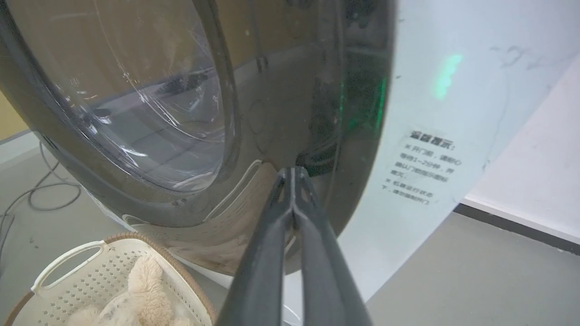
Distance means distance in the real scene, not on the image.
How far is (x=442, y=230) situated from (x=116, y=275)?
2.774 feet

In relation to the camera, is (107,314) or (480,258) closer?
(107,314)

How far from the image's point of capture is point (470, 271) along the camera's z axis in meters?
0.589

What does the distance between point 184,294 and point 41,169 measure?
28.87 inches

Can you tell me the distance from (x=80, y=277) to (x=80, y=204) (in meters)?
0.331

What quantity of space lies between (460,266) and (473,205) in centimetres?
19.7

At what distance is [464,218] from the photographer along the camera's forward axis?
727 millimetres

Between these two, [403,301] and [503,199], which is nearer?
[403,301]

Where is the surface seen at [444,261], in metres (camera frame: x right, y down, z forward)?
(0.434, 0.278, 0.604)

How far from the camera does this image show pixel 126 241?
38.3 centimetres

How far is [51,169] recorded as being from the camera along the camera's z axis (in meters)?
0.685

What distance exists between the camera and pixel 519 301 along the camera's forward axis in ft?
1.758

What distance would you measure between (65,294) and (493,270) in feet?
3.275

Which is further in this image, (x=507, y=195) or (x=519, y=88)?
(x=507, y=195)

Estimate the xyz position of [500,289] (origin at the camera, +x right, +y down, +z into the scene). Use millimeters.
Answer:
(565, 340, 556)

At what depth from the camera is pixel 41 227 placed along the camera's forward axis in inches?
21.40

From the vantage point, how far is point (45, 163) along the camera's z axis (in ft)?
2.329

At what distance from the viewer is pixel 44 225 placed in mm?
548

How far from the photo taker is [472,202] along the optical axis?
2.187ft

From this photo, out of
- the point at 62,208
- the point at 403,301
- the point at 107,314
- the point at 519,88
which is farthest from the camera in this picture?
the point at 62,208

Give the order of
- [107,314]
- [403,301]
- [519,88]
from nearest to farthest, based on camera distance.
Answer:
1. [519,88]
2. [107,314]
3. [403,301]

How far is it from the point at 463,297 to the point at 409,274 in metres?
0.137

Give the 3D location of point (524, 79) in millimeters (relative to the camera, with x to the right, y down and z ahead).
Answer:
(93, -33, 82)
